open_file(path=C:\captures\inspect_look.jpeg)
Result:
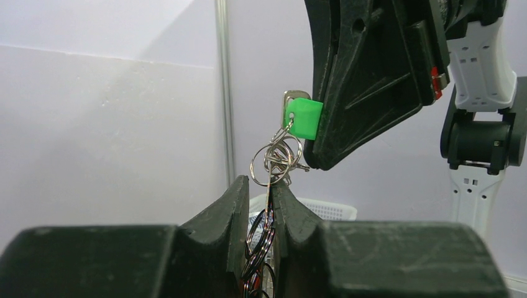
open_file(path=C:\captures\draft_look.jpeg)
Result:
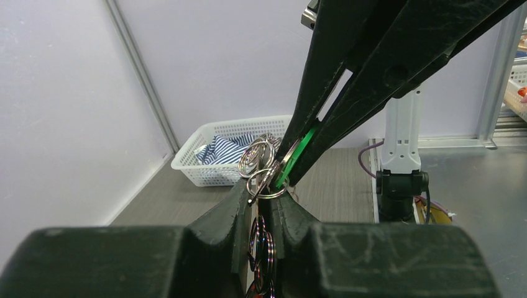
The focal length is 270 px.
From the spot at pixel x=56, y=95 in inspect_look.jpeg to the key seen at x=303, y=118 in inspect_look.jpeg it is 68 cm.
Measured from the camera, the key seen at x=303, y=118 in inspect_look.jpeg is 14 cm away.
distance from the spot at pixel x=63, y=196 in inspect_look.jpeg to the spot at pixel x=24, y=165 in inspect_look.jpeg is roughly 10 cm
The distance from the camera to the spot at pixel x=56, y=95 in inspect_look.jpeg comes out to 60 cm.
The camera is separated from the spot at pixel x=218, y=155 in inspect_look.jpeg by 105 cm.
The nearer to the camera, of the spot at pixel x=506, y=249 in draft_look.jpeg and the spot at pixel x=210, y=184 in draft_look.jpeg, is the spot at pixel x=506, y=249 in draft_look.jpeg.
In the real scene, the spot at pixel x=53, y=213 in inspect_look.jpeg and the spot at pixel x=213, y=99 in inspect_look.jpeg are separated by 60 cm, point to point.
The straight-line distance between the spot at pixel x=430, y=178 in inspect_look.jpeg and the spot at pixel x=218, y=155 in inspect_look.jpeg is 71 cm.
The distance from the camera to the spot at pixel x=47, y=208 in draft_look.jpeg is 64 cm.
